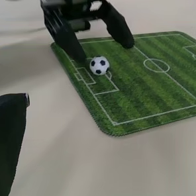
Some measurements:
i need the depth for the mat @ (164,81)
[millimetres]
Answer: It's about 314 mm away.
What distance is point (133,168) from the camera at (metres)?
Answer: I'd say 0.207 m.
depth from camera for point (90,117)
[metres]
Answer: The camera is 0.255 m from point (90,117).
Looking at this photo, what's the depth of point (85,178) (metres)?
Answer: Approximately 0.197 m.
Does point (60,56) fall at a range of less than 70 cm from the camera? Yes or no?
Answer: yes
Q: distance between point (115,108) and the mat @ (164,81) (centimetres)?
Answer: Around 8.6 cm, point to point.
